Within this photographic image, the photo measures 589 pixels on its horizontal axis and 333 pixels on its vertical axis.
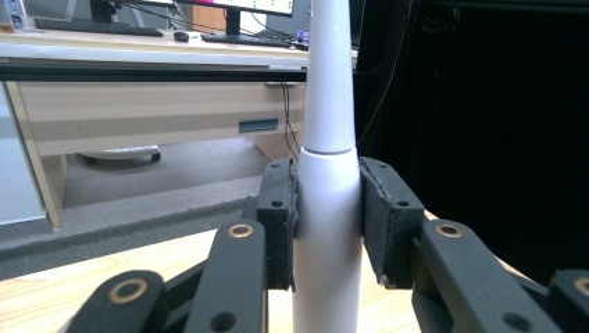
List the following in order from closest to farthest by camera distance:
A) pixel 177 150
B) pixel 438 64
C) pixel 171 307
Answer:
pixel 171 307
pixel 438 64
pixel 177 150

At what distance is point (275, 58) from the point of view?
1261 mm

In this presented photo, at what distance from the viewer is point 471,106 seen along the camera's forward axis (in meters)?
1.107

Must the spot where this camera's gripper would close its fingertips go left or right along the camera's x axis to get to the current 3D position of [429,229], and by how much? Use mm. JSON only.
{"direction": "right", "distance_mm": 21}

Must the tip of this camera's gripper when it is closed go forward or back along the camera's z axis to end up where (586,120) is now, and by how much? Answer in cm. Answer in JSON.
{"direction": "forward", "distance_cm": 71.6}

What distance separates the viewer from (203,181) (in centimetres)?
160.8

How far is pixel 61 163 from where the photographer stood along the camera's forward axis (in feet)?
4.706

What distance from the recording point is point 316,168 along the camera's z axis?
9.0 cm

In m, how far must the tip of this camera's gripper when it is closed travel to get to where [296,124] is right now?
1.494

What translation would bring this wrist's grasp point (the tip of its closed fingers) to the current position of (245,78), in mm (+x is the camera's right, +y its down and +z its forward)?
(-173, -302, 900)

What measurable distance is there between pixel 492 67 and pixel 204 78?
0.967 meters

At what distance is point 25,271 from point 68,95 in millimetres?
628

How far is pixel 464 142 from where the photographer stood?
1.151 meters

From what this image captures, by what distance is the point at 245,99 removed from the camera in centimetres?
137.8

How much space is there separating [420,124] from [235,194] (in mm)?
945

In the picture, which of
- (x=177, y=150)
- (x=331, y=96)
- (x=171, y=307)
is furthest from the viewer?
(x=177, y=150)

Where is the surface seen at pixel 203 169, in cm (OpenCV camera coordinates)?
(-51.2, 2.4, 171.6)

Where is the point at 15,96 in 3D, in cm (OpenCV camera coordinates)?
(-89.6, -22.5, 96.5)

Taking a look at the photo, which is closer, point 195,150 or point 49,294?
point 49,294

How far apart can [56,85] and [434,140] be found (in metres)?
1.436

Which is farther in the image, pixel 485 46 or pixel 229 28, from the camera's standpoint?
pixel 229 28

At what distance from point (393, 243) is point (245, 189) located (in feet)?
5.049

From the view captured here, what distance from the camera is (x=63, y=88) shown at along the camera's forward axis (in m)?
1.022

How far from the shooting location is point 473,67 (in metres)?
1.084

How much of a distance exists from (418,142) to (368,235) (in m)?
1.379

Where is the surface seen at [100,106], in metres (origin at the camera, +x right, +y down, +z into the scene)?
(-0.712, -0.221, 1.104)

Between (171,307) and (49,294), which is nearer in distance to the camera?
(171,307)
